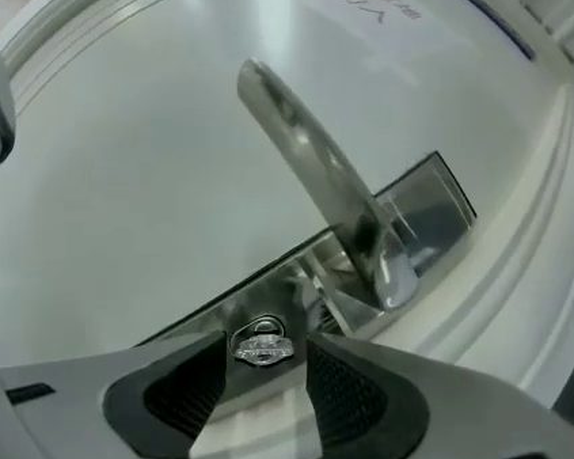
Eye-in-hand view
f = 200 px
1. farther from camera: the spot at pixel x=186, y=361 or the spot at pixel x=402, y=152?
the spot at pixel x=402, y=152
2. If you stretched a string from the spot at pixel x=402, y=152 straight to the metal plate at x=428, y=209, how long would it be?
approx. 5.2 cm
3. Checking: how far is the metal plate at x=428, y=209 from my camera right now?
approx. 15.2 cm
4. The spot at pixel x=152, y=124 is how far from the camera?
approx. 15.4 cm
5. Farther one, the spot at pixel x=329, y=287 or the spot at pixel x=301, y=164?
the spot at pixel x=329, y=287
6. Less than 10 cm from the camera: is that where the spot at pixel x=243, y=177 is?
no
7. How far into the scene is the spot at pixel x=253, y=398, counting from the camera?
approx. 12.3 cm
